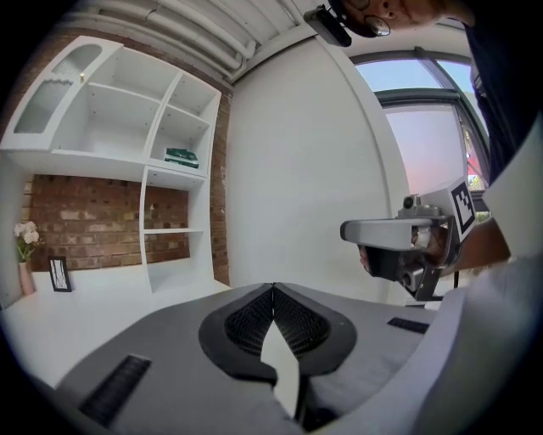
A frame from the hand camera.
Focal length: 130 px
Operator: How far into the scene is the surface at <301, 231>, counting from the camera? Round it.
Robot: Around 66 cm.
Operator: Which is farther out, the surface at <366, 230> or the surface at <241, 257>?
Robot: The surface at <241, 257>.
Operator: how far away is the surface at <207, 109> from the camera in this shot
Round it.
Robot: Around 67 cm.
